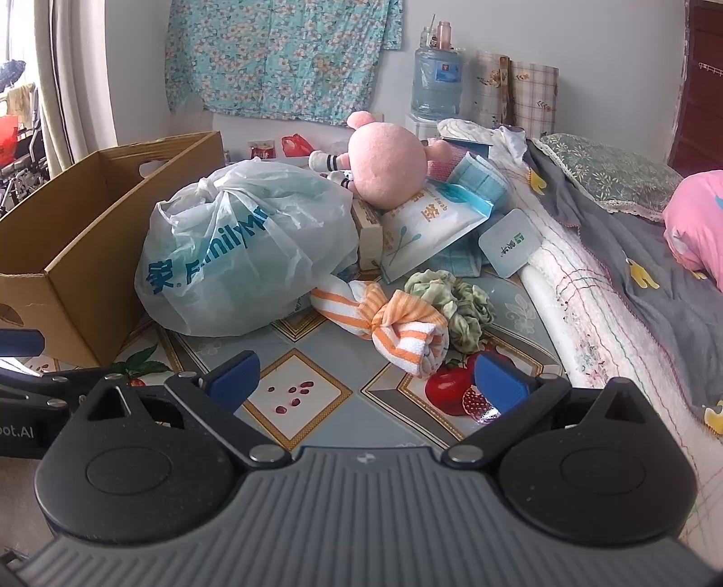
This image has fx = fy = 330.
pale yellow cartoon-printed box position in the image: pale yellow cartoon-printed box not visible
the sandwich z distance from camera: not in view
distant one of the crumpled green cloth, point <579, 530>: the crumpled green cloth
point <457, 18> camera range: 142.5 centimeters
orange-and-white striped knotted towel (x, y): <389, 321>
